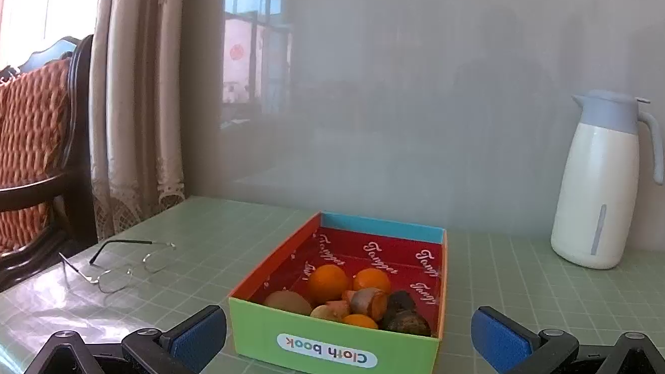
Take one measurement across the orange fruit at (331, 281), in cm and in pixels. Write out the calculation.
Real size ≈ 4.1 cm
Endpoints: (308, 288), (348, 277)
Size in pixels = √((348 - 308)² + (288 - 277)²) = 41 px
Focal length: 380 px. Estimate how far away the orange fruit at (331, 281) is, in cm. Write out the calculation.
Depth = focal length · real size / size in pixels = 380 · 4.1 / 41 = 38.0 cm
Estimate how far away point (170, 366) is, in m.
0.08
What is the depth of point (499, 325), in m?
0.12
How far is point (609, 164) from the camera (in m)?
0.45
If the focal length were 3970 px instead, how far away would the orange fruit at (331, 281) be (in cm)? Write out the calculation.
Depth = focal length · real size / size in pixels = 3970 · 4.1 / 41 = 397.0 cm
